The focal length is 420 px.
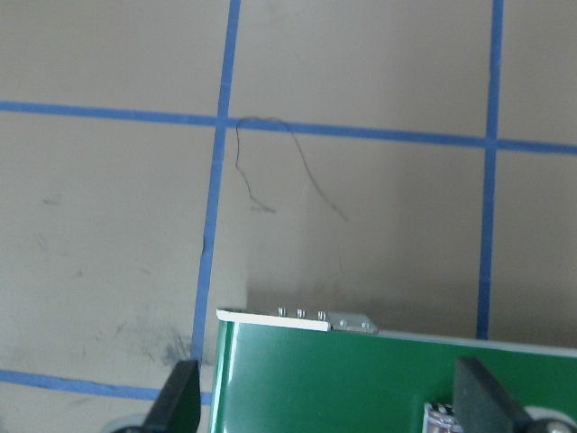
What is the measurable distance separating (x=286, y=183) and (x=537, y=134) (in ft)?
0.75

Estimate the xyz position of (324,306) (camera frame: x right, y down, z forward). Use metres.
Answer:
(0.027, 0.079, 0.362)

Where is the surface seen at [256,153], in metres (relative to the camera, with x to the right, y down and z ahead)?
(-0.033, -0.056, 0.377)

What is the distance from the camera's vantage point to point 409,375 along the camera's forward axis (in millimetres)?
288

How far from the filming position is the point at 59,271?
37.3 centimetres

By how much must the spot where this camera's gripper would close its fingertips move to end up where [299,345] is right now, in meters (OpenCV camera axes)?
(-0.007, 0.032, 0.132)

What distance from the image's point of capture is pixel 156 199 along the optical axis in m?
0.38

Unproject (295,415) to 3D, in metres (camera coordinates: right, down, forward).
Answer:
(0.002, 0.138, 0.289)

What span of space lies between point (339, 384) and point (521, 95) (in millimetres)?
296

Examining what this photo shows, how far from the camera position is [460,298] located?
359 millimetres

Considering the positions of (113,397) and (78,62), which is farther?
(78,62)

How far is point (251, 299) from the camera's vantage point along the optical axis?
365mm

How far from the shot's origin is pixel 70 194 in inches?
14.93

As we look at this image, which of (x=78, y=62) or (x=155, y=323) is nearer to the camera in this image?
(x=155, y=323)

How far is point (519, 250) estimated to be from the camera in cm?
36.1

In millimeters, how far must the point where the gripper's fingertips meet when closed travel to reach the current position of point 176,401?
62

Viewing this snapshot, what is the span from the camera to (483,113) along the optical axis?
14.69 inches

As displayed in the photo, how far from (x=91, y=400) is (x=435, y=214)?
0.34 m

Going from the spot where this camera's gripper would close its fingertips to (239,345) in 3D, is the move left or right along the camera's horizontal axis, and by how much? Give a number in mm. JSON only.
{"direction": "left", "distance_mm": 49}

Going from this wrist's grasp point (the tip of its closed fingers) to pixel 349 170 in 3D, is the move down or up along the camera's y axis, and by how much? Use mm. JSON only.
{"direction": "up", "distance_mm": 99}

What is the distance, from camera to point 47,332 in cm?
36.8

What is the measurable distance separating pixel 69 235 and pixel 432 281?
324 mm

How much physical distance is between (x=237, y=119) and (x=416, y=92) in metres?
0.16

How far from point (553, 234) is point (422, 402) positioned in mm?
192
